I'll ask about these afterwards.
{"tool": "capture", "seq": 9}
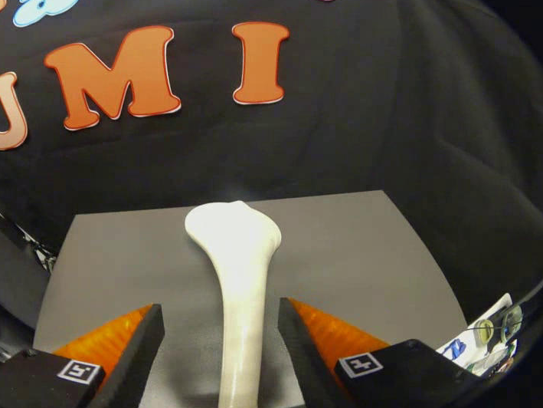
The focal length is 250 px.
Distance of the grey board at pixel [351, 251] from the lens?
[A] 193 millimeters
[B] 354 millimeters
B

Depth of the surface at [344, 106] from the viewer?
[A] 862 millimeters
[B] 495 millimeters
A

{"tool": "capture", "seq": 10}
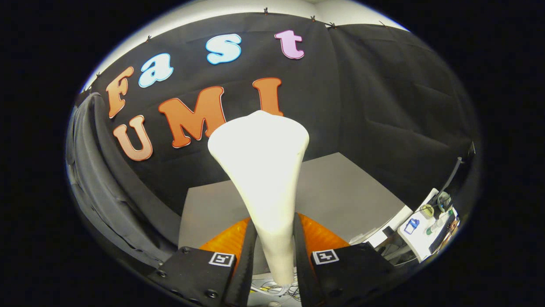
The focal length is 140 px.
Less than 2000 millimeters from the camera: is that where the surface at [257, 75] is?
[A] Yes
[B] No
A

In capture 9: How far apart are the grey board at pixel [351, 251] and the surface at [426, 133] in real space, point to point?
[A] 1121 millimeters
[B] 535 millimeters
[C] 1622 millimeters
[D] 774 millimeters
D

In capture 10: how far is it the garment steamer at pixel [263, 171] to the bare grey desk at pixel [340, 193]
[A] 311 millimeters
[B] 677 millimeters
A

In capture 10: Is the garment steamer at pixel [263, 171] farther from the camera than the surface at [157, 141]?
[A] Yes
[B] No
B

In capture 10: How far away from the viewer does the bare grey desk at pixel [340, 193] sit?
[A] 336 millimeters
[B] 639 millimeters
A

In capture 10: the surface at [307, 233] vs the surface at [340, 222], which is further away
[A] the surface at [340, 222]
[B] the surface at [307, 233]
A

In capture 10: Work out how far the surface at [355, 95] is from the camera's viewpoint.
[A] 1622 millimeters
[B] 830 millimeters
B

